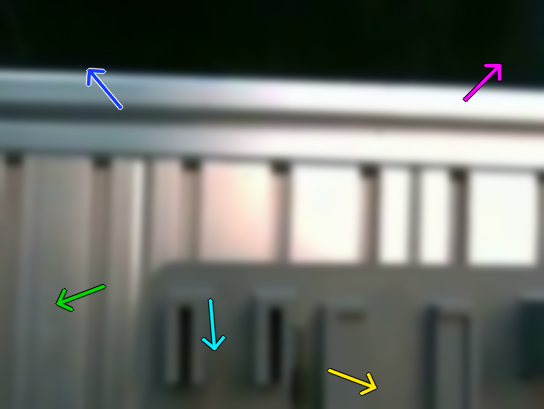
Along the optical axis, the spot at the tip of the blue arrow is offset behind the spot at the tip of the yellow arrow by 0.840 m.
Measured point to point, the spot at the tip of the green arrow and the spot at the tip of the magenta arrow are 1.014 m apart.
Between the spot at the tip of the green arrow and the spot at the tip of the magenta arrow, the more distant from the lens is the spot at the tip of the magenta arrow.
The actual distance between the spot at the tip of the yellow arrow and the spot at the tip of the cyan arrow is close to 0.070 m.
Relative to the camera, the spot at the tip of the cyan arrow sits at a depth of 0.290 m.
